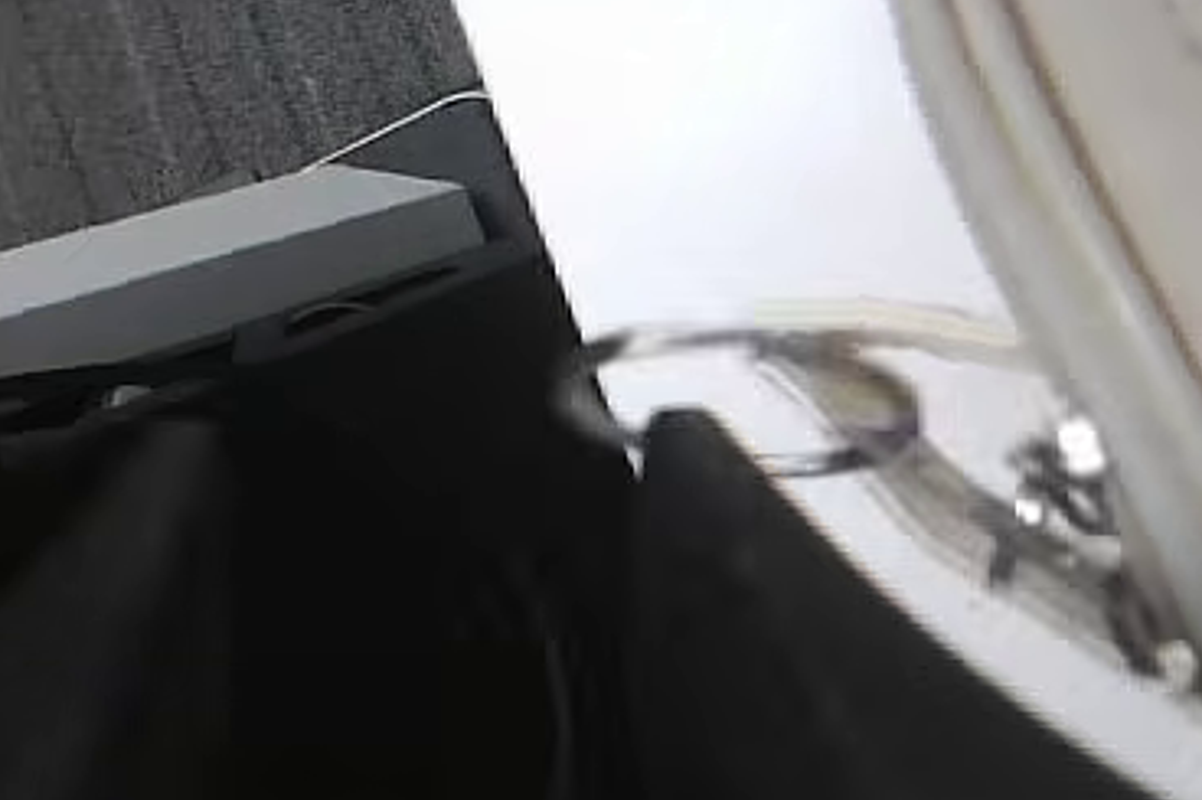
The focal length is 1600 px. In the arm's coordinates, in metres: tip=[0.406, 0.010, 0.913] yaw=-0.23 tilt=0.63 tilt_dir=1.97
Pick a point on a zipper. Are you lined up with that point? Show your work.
Zipper: pixel (1030, 488)
Going straight down, the gripper lands at: (780, 425)
Gap right in the image ~ 0.038 m
Gap up in the image ~ -0.009 m
Image right, in the arm's axes = (cos(yaw), sin(yaw)) = (cos(-0.23), sin(-0.23)) = (0.974, -0.228)
Image up, in the arm's axes = (-sin(yaw), cos(yaw)) = (0.228, 0.974)
Move = gap right * image right + gap up * image up = 0.038 * (0.974, -0.228) + (-0.009) * (0.228, 0.974) = (0.035, -0.017) m
New position = tip + move = (0.406, 0.010) + (0.035, -0.017) = (0.441, -0.007) m
Length of the move = sqrt(0.035**2 + (-0.017)**2) = 0.039 m
Lined up (within 0.02 m)? 0.039 >= 0.02, so no
